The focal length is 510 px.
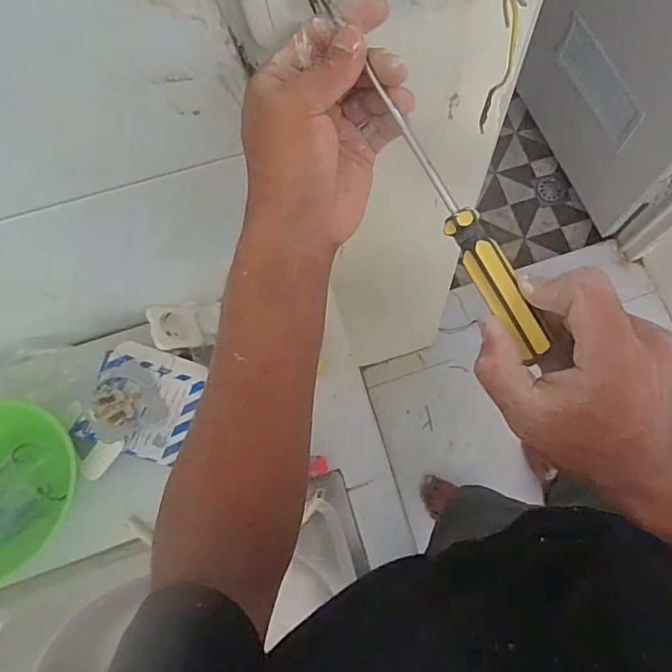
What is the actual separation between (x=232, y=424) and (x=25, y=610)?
17.70 inches

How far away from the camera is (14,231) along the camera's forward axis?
56.1 centimetres

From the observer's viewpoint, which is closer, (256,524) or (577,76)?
(256,524)

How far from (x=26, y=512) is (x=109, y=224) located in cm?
31.0

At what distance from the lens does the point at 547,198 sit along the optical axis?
1598 mm

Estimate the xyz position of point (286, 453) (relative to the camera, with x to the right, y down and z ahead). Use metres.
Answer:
(-0.029, 0.072, 0.340)

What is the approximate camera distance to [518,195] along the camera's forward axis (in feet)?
5.208

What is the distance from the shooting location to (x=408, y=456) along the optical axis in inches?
55.19

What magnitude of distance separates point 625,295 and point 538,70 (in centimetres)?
72.4

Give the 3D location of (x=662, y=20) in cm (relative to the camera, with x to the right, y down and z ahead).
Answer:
(69.1, -67.0, 94.6)

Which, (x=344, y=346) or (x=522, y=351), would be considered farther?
(x=344, y=346)

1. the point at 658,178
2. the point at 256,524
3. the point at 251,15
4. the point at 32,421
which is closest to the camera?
the point at 251,15

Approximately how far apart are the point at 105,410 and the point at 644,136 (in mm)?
1242

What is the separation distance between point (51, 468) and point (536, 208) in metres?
1.503

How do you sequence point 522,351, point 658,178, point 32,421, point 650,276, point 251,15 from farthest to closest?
point 650,276, point 658,178, point 32,421, point 251,15, point 522,351

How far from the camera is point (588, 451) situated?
0.234 meters

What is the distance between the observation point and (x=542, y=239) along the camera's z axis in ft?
5.306

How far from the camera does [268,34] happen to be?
0.284 metres

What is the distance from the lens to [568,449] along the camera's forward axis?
239 mm

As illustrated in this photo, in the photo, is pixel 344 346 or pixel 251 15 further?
pixel 344 346

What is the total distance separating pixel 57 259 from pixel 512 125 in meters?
1.524

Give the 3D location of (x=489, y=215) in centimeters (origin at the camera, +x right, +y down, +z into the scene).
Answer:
(50.7, -39.8, 160.3)

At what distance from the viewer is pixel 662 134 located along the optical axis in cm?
106.1
